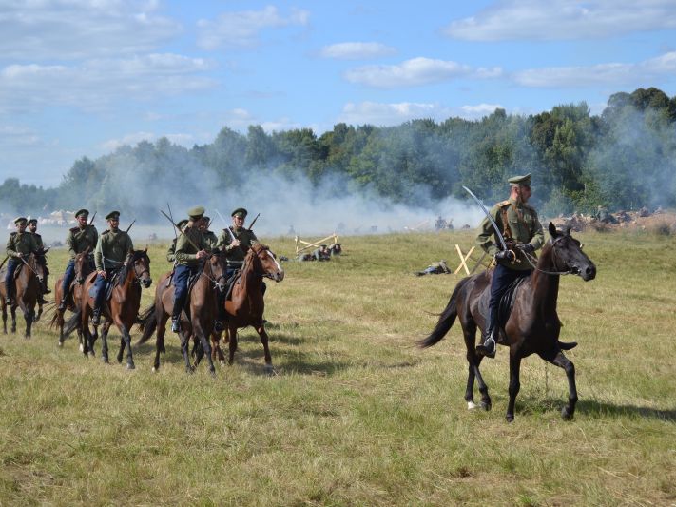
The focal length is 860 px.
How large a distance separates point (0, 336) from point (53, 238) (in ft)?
207

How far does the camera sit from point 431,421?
1048 centimetres

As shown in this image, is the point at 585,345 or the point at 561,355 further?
the point at 585,345

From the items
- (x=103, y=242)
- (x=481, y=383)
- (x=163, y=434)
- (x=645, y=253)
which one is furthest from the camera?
(x=645, y=253)

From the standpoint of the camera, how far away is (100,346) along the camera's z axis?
60.7ft

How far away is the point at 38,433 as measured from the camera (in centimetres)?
963

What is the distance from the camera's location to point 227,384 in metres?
13.0

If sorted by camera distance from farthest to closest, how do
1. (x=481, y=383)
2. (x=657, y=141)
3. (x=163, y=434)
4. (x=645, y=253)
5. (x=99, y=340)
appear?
(x=657, y=141) > (x=645, y=253) > (x=99, y=340) > (x=481, y=383) > (x=163, y=434)

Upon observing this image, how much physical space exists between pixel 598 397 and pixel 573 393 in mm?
1690

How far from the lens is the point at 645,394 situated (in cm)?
1205

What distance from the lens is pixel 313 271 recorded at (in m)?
35.0

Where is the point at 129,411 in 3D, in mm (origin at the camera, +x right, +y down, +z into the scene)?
(-2570, 1948, 10594)

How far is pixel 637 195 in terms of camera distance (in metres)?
58.0

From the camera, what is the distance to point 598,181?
60.0 m

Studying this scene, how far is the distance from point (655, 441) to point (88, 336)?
11330 mm

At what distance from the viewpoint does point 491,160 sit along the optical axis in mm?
73081

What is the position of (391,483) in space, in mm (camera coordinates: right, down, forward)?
(504, 2179, 8144)

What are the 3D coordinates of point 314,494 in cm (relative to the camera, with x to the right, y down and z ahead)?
(-22, 219, 781)

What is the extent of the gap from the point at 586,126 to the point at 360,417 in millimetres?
60583

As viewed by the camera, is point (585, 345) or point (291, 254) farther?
point (291, 254)

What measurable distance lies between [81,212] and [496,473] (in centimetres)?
1247

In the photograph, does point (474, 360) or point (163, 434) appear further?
point (474, 360)

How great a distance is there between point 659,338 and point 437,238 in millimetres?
36689
